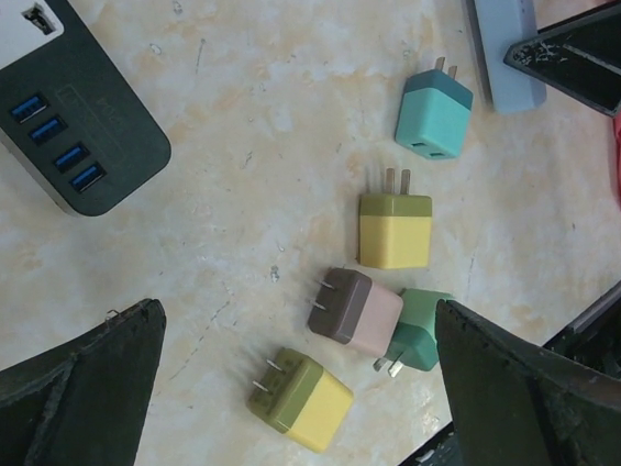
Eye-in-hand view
- Would someone who claims the teal two-prong plug @ <411, 350> lies left of the image centre be mistaken?
= yes
- Would lifting the teal two-prong plug @ <411, 350> straight up in the picture leave it on the right side of the image?
= yes
